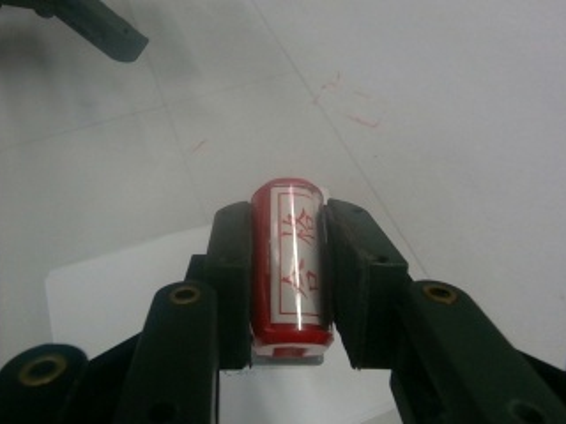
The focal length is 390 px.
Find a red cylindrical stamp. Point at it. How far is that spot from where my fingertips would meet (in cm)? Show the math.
Where the fingertips would meet: at (284, 233), depth ≈ 11.2 cm
Red cylindrical stamp: at (292, 333), depth ≈ 8.1 cm
Ahead = object depth − fingertip depth = 8.1 − 11.2 = -3.1 cm
Right of the fingertips ≈ -0.1 cm
Down from the fingertips ≈ 1.9 cm
Total distance = √(ahead² + right² + down²) = √((-3.1)² + (-0.1)² + 1.9²) = 3.6 cm
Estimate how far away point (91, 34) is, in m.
0.190
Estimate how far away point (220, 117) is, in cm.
24.0
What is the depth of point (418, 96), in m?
0.248
